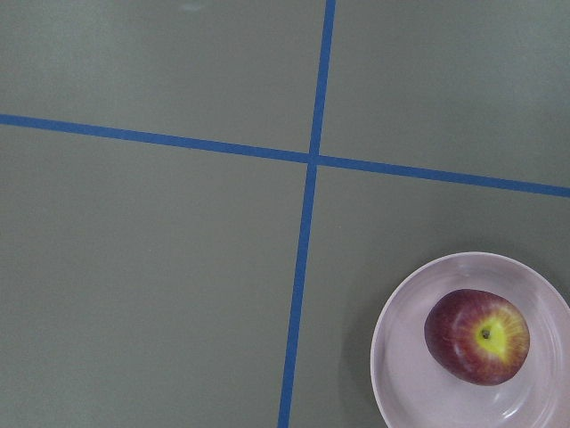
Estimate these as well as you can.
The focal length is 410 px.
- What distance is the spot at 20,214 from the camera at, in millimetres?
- 397 mm or so.
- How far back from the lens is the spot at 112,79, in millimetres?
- I'd estimate 415 mm.
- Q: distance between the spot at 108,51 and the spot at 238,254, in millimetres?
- Roughly 244 mm in a straight line.
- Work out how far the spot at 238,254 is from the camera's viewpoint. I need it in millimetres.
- Depth: 401 mm.
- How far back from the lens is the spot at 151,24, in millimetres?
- 422 mm or so.
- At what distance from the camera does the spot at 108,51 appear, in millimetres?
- About 418 mm.
